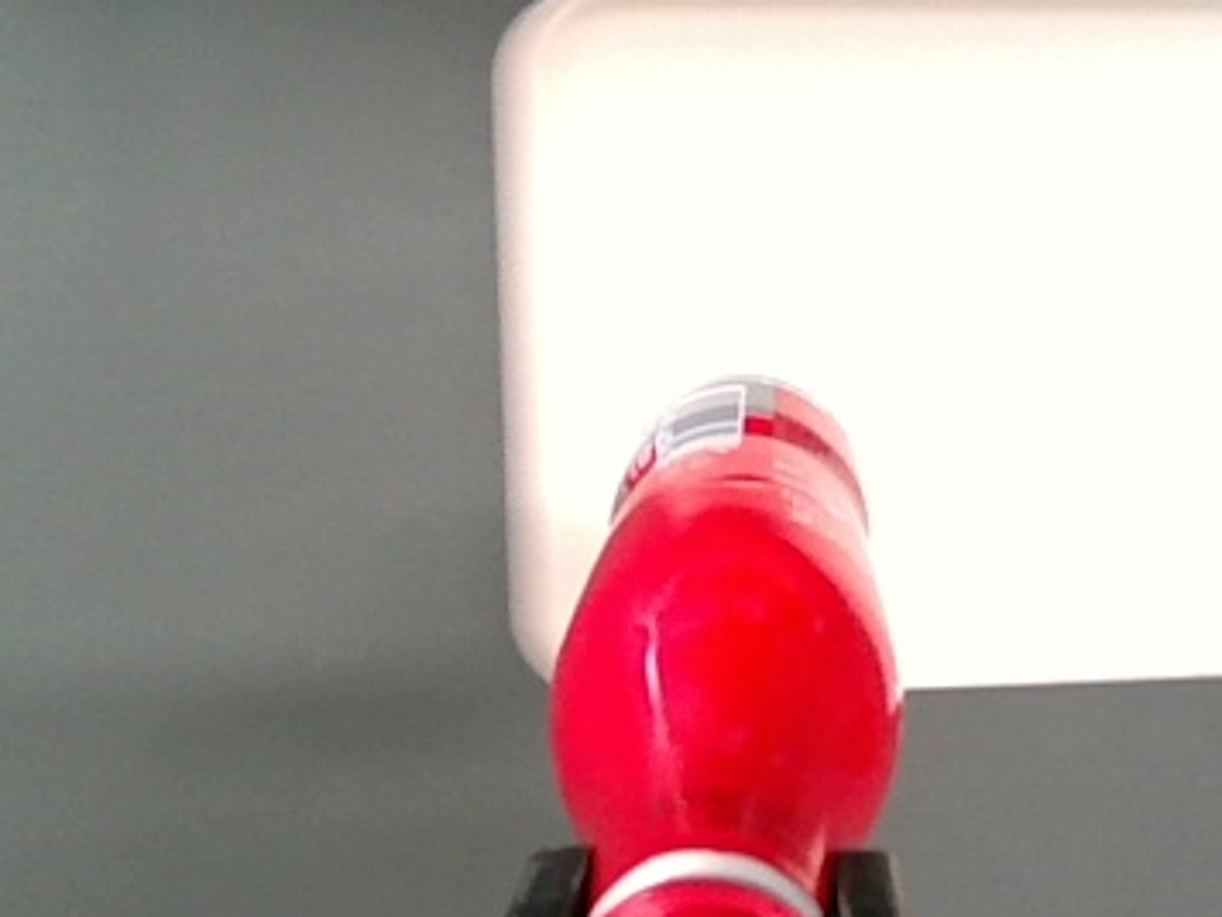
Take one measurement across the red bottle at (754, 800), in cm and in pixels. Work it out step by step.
Actual size: about 4.0 cm
Opposite edges: (568, 800), (883, 800)
Apparent size = 883 - 568 = 315 px
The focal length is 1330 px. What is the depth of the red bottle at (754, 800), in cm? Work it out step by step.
Depth = focal length * actual size / apparent size = 1330 * 4.0 / 315 = 16.9 cm
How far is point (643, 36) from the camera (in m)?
0.492
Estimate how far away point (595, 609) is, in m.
0.177
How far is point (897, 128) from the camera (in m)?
0.504
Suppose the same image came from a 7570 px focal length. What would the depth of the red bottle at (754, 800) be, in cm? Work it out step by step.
Depth = focal length * actual size / apparent size = 7570 * 4.0 / 315 = 96.1 cm
